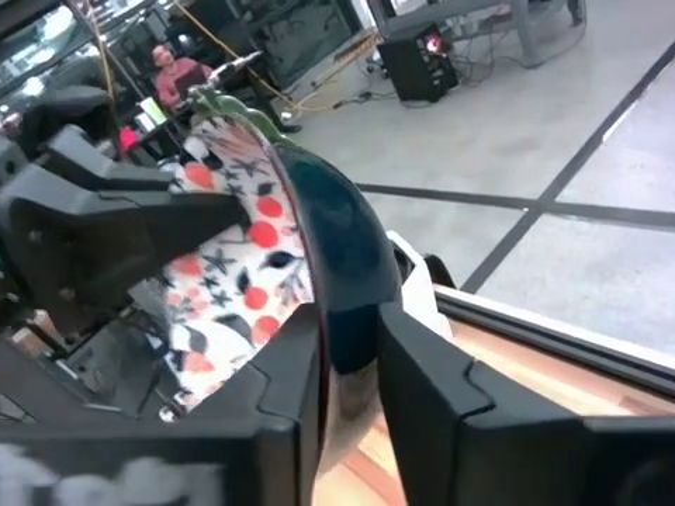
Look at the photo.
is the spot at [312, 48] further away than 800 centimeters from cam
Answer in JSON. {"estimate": false}
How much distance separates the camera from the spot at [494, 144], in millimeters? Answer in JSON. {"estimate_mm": 2542}
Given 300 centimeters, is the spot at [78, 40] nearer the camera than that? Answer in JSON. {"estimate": false}
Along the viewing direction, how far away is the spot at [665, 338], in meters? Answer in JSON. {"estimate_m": 1.287}
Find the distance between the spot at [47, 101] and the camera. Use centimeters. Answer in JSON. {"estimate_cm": 21.0}
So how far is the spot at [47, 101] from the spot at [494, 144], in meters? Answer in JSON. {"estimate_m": 2.588}
